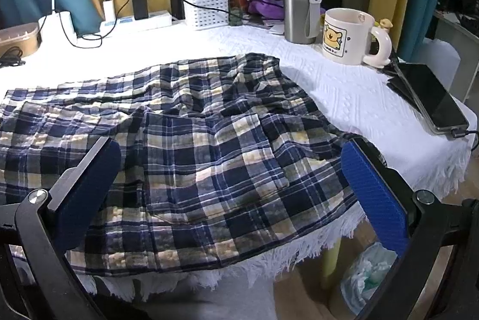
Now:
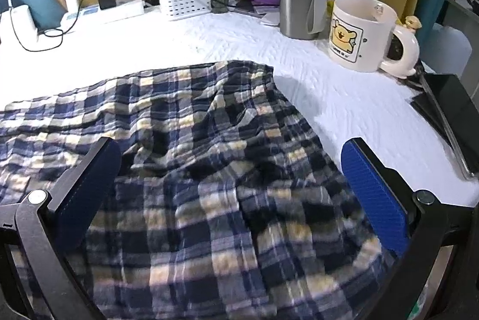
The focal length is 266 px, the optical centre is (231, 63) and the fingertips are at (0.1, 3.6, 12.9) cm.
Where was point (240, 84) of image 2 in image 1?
[255, 67]
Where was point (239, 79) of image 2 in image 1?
[254, 64]
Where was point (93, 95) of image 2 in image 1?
[140, 76]
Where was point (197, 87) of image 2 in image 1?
[223, 70]
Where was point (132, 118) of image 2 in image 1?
[174, 91]
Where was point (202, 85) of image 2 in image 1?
[227, 69]
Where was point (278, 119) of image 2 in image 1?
[283, 89]
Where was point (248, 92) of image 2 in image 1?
[261, 72]
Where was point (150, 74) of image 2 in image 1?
[186, 62]
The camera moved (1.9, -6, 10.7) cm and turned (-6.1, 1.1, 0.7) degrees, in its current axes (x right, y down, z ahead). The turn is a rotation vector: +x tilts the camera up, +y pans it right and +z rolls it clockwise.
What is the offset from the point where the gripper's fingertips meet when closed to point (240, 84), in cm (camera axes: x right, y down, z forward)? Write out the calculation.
Same point in image 1: (255, 67)
Lens distortion: small
Corrected for the turn = (255, 67) rotated by (6.1, -1.1, -0.7) degrees = (250, 38)
Parallax in y = 38 - 84 = -46 px
Pixels from centre = 38 - 63 = -25 px
Depth = (focal length * move down - pixels from centre * move ahead) / parallax = (266 * (-6) - (-25) * 10.7) / (-46) = (-1596 - (-267.5)) / (-46) = -1328.5 / (-46) = 28.9 cm
Right of the camera = (x - centre x) * depth / focal length = (240 - 231) * 28.9 / 266 = 1.0 cm
Down from the camera = (y - centre y) * depth / focal length = (84 - 63) * 28.9 / 266 = 2.3 cm
Offset = (right, down, depth) - fingertips = (1.0, 2.3, 28.9) - (0.1, 3.6, 12.9) = (0.9, -1.3, 16.0) cm
Is that point where the fingertips would close? no
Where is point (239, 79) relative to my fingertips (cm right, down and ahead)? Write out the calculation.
Same point in image 1: (254, 64)
Lens distortion: small
Corrected for the turn = (254, 64) rotated by (6.1, -1.1, -0.7) degrees = (249, 35)
Parallax in y = 35 - 79 = -44 px
Pixels from centre = 35 - 63 = -28 px
Depth = (focal length * move down - pixels from centre * move ahead) / parallax = (266 * (-6) - (-28) * 10.7) / (-44) = (-1596 - (-299.6)) / (-44) = -1296.4 / (-44) = 29.5 cm
Right of the camera = (x - centre x) * depth / focal length = (239 - 231) * 29.5 / 266 = 0.9 cm
Down from the camera = (y - centre y) * depth / focal length = (79 - 63) * 29.5 / 266 = 1.8 cm
Offset = (right, down, depth) - fingertips = (0.9, 1.8, 29.5) - (0.1, 3.6, 12.9) = (0.8, -1.8, 16.6) cm
Is that point where the fingertips would close? no
